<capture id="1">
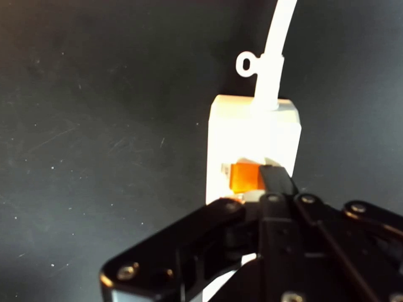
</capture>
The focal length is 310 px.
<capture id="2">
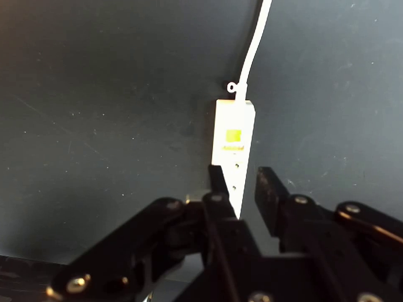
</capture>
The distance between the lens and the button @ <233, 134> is 43.2 centimetres.
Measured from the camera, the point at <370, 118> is 45.9 centimetres away.
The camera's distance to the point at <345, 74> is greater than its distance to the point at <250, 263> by 34.0 centimetres.
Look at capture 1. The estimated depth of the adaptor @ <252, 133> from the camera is 17.0 centimetres.
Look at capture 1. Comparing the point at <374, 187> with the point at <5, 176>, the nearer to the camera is the point at <374, 187>.
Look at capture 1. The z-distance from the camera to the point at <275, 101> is 17.3 centimetres.
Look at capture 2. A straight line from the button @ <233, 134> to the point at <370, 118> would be 20.3 centimetres long.
